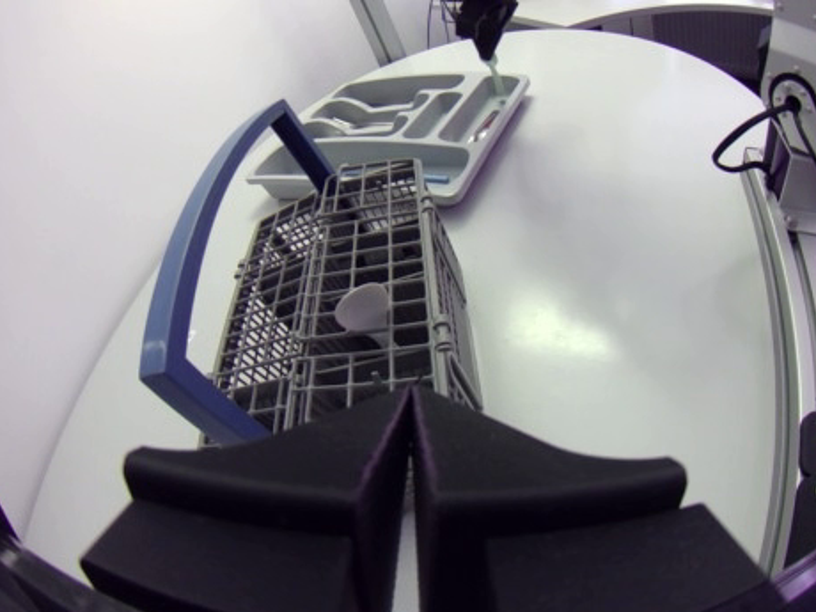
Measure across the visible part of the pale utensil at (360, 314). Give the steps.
Physical size ≈ 2.7 cm
Opposite edges: (336, 314), (387, 314)
Size in the image = 387 - 336 = 51 px
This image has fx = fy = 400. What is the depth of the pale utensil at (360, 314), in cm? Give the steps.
Distance = focal length * physical size / size in the image = 400 * 2.7 / 51 = 21.2 cm
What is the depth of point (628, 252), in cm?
31.5
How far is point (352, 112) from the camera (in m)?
0.64
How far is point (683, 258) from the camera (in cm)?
29.0
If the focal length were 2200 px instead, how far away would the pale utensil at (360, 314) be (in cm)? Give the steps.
Distance = focal length * physical size / size in the image = 2200 * 2.7 / 51 = 116.5 cm
